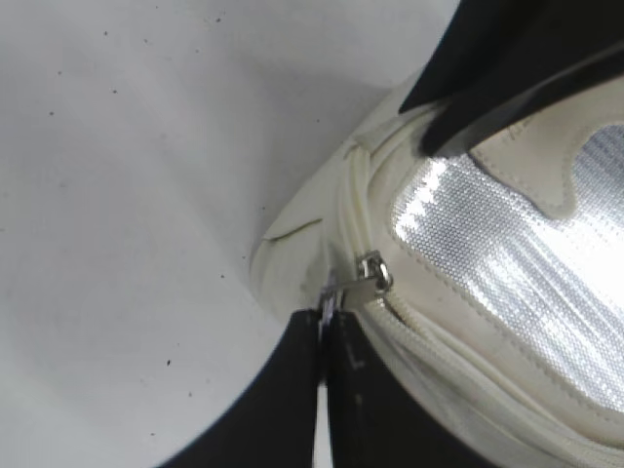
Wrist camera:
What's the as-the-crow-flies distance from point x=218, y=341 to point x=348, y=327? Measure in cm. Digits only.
15.2
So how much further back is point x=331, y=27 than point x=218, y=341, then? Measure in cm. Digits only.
5.4
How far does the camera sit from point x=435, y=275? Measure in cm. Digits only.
13.4
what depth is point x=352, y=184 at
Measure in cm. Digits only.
13.0
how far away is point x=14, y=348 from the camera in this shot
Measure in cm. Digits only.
21.1
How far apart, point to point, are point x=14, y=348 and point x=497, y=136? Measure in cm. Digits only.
21.4
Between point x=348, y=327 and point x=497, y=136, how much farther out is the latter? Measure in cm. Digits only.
4.2
